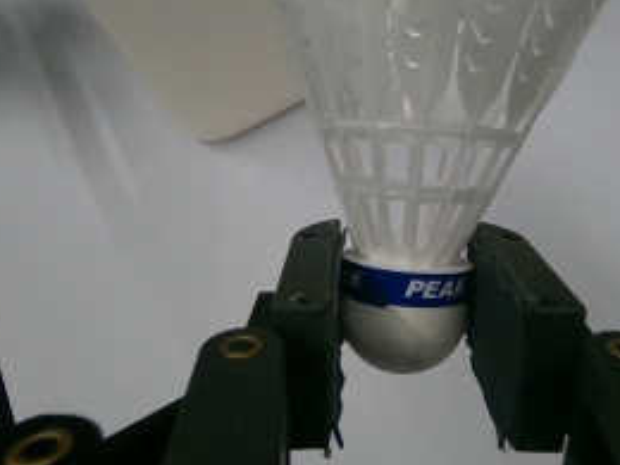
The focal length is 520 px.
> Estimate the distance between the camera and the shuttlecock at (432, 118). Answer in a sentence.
It's about 6.4 centimeters away.
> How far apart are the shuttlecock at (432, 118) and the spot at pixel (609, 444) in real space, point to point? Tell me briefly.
Around 4.3 centimeters, point to point.
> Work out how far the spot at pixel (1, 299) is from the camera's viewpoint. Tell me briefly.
Roughly 33.7 centimeters from the viewpoint.
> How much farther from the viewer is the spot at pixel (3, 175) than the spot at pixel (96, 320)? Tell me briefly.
Approximately 6.1 centimeters.
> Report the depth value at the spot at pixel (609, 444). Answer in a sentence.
I'd say 5.5 centimeters.
